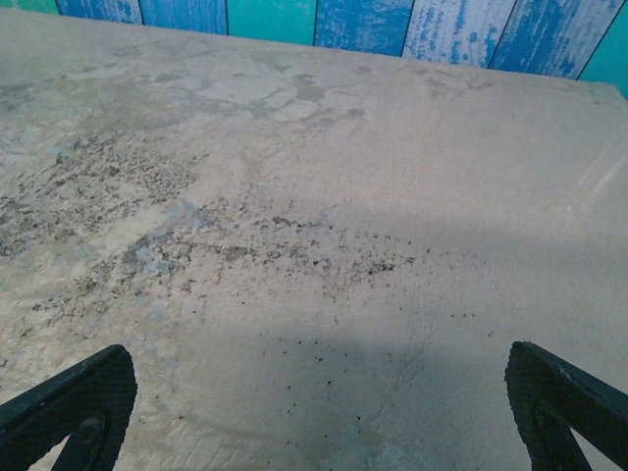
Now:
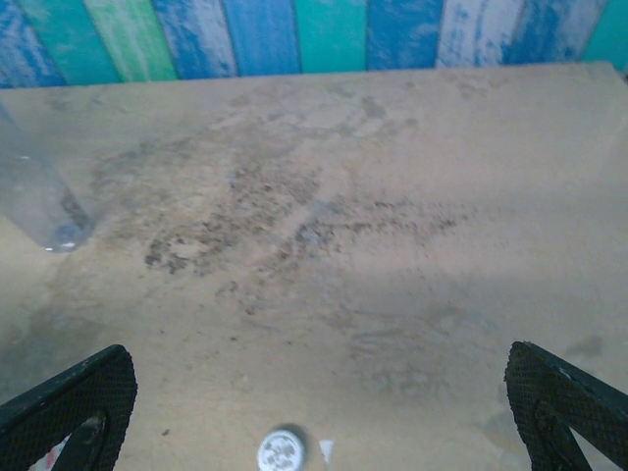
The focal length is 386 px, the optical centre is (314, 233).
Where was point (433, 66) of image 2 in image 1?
[399, 54]
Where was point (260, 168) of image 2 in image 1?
[115, 141]
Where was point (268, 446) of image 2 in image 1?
out of view
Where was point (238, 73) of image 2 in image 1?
[142, 20]
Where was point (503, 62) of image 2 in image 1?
[487, 64]
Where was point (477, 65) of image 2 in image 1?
[454, 62]
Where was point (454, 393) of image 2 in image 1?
out of view
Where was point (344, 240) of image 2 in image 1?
[204, 273]
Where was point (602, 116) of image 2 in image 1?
[610, 146]
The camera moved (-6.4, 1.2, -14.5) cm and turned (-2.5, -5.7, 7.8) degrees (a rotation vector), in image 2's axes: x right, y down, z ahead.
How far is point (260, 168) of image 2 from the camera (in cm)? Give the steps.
Same point in image 1: (115, 141)
Lens distortion: small
Corrected for the turn = (115, 141) rotated by (2.5, 5.7, -7.8) degrees = (149, 152)
Parallax in x = 149 - 260 = -111 px
Pixels from centre = 149 - 314 = -165 px
Depth = (focal length * move right - pixels from centre * move ahead) / parallax = (386 * (-6.4) - (-165) * (-14.5)) / (-111) = (-2470.4 - 2392.5) / (-111) = -4862.9 / (-111) = 43.8 cm
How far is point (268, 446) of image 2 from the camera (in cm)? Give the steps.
Same point in image 1: out of view, so can't triangulate
Depth ≈ 24.7 cm
